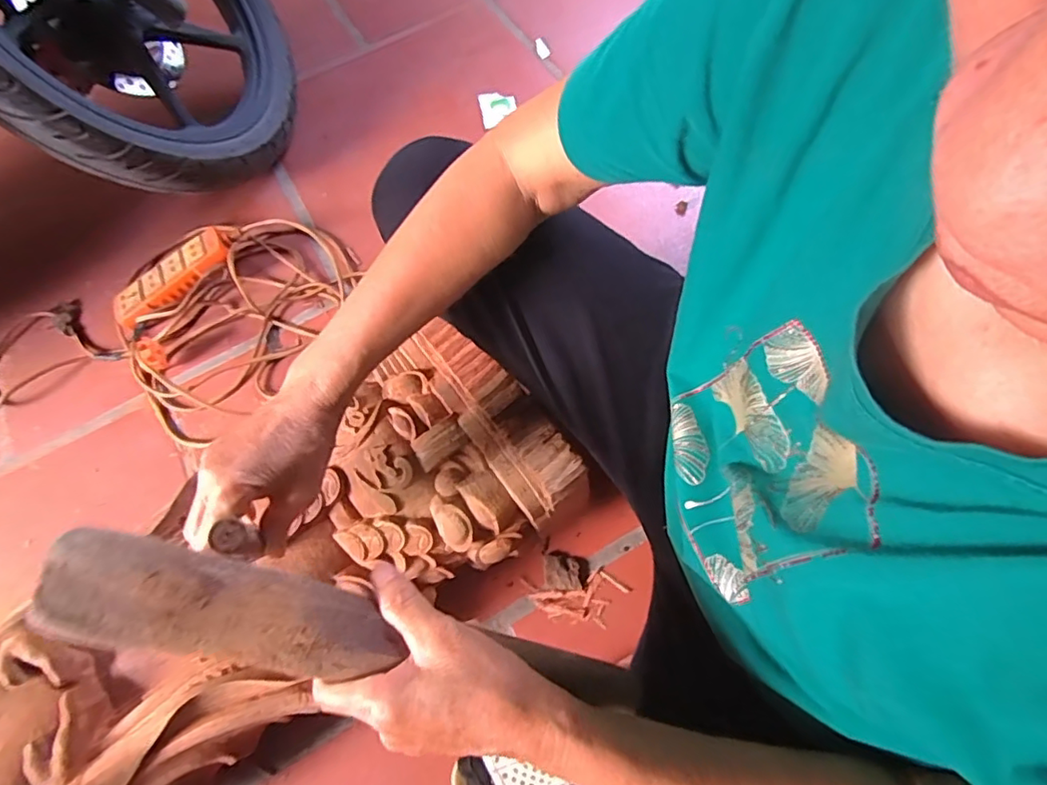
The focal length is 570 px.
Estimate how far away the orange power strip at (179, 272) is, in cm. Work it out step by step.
Opposite edges: (116, 321), (232, 229)
Physical size: about 21.5 cm
Size in pixels = sqrt((232 - 116)^2 + (321 - 229)^2) = 148 px
Depth = focal length * physical size / size in pixels = 570 * 21.5 / 148 = 82.8 cm
